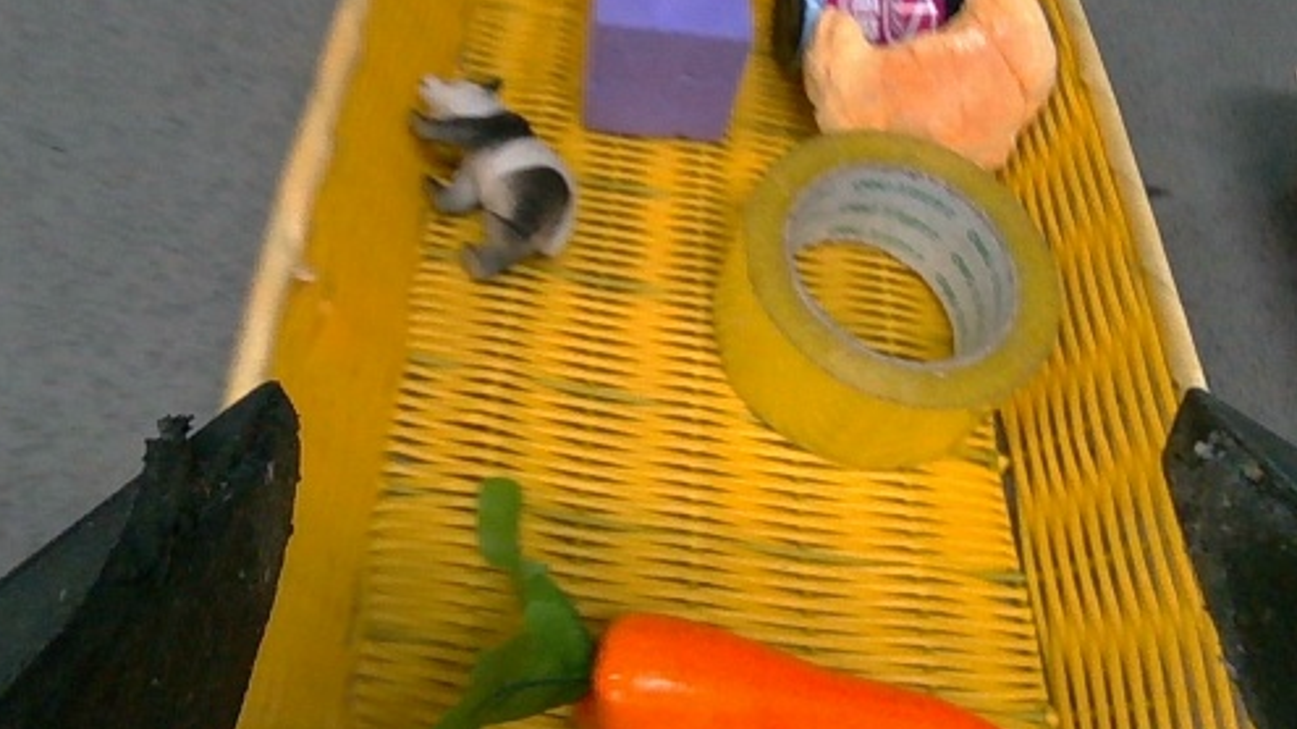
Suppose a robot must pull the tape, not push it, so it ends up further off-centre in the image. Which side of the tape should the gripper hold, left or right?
Right.
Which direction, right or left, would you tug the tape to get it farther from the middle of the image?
Right.
